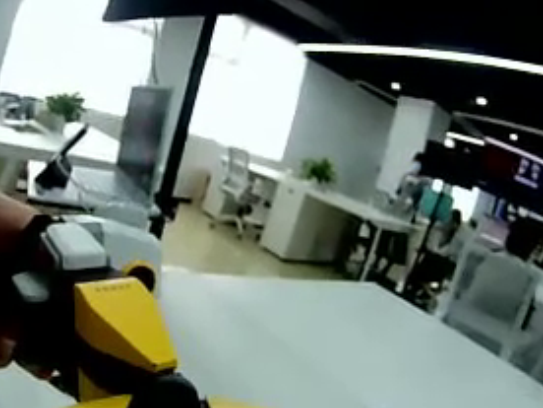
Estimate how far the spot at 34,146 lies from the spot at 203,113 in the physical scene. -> 334 cm.
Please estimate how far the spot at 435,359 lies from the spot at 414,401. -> 25 cm.
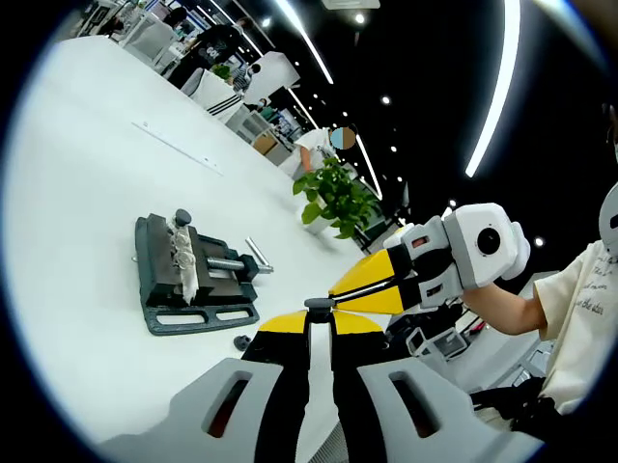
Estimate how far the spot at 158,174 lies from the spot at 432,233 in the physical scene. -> 40 cm.
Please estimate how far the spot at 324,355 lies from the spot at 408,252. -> 26 cm.
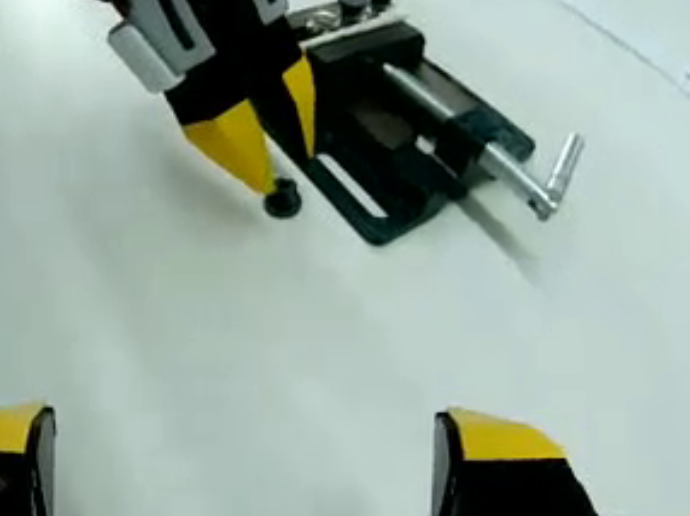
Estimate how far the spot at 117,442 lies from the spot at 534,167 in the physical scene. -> 27 cm.
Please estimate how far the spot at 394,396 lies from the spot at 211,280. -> 10 cm.
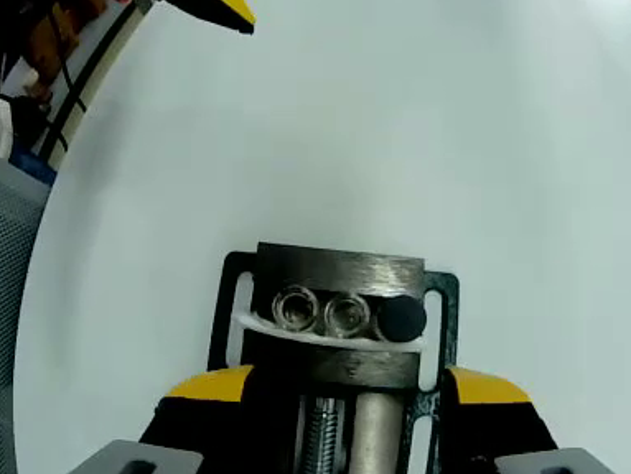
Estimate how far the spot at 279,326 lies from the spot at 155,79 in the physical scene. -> 25 cm.
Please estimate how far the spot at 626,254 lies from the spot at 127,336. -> 36 cm.
